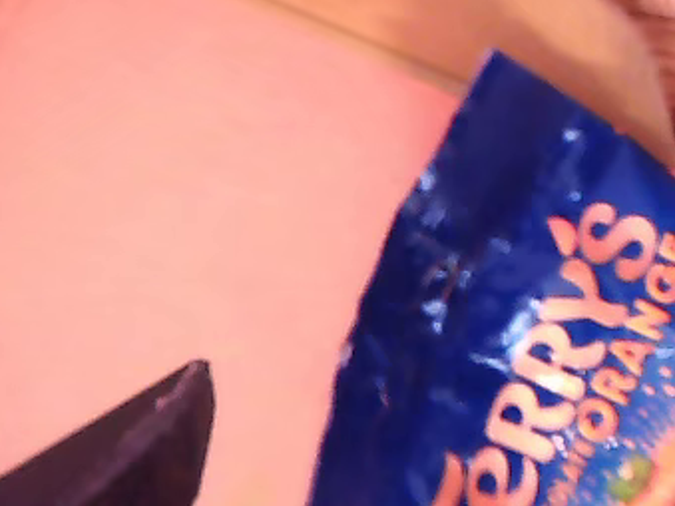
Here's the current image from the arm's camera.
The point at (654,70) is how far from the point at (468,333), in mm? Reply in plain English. Estimated: 69 millimetres.
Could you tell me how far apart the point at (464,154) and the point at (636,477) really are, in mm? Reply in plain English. About 80 millimetres, straight-line.
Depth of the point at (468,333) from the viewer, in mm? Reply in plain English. Roughly 192 millimetres.
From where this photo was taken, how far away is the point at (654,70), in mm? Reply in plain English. Somewhere near 185 millimetres.
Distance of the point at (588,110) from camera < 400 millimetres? yes
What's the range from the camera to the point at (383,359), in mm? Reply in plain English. The depth is 188 millimetres.
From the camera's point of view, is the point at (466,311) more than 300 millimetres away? no
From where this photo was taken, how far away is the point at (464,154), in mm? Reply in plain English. Its depth is about 195 millimetres.
